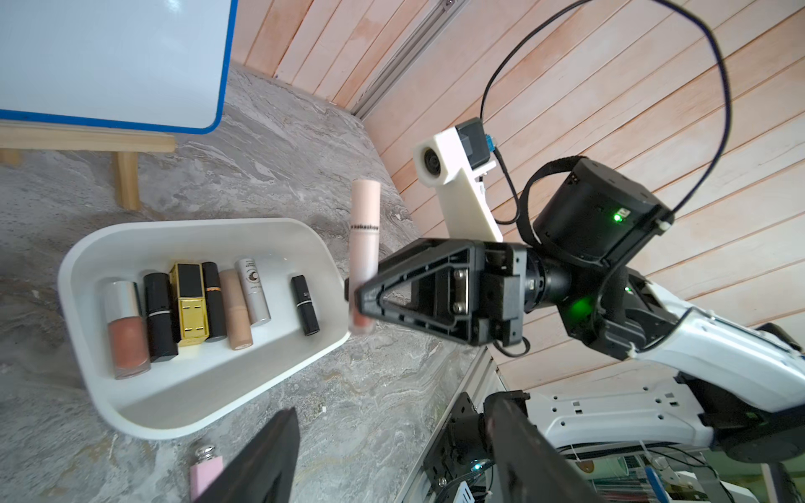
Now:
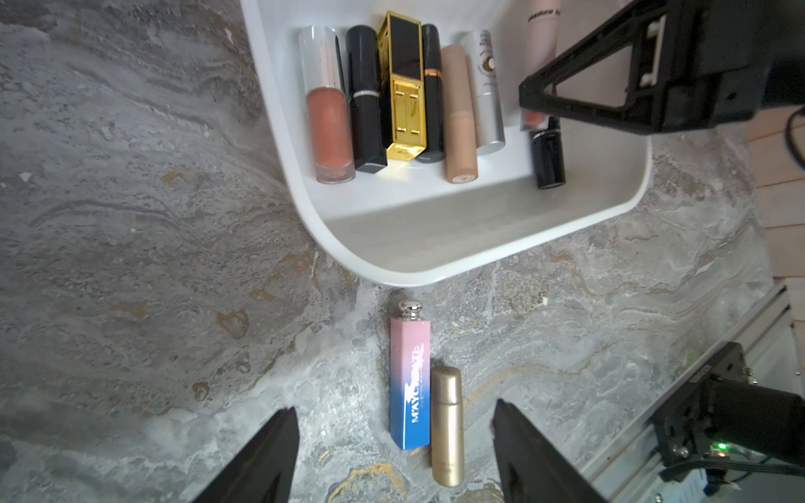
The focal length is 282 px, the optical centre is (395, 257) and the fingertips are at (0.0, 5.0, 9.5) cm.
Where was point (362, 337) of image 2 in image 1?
[162, 493]
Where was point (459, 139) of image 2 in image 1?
[236, 323]
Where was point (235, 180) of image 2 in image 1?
[32, 399]
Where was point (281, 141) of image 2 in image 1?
[82, 359]
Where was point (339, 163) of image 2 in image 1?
[137, 363]
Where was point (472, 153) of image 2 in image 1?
[247, 330]
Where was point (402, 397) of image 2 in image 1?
out of view
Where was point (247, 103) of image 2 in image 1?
[49, 338]
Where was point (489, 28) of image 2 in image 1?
[253, 256]
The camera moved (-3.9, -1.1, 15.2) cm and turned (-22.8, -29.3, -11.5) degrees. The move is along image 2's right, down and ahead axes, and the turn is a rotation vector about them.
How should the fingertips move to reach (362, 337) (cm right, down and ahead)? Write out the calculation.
Same point in image 1: (162, 493)
Lens distortion: small, but non-square pixels can throw off triangulation
Depth by eye ~ 17.3 cm
Right of the camera ~ -2.0 cm
Down from the camera ~ 4.6 cm
Offset = (right, down, depth) - fingertips = (-2.0, 4.6, 17.3) - (0.0, 5.0, 9.5) = (-2.0, -0.4, 7.8) cm
Between the fingers? no
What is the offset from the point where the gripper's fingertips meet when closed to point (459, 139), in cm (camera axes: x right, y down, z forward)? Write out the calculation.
Same point in image 1: (236, 323)
Lens distortion: small
With the camera's turn undone = (236, 323) rotated by (22.8, 29.3, 11.5) degrees = (397, 191)
Parallax in x = 397 - 459 = -62 px
Pixels from centre = 397 - 395 = 2 px
Depth = (focal length * move right - pixels from centre * move ahead) / parallax = (282 * (-3.9) - 2 * 15.2) / (-62) = (-1099.8 - 30.4) / (-62) = -1130.2 / (-62) = 18.2 cm
Right of the camera ~ 4.1 cm
Down from the camera ~ -7.1 cm
Offset = (right, down, depth) - fingertips = (4.1, -7.1, 18.2) - (0.0, 5.0, 9.5) = (4.1, -12.1, 8.7) cm
Between the fingers? no
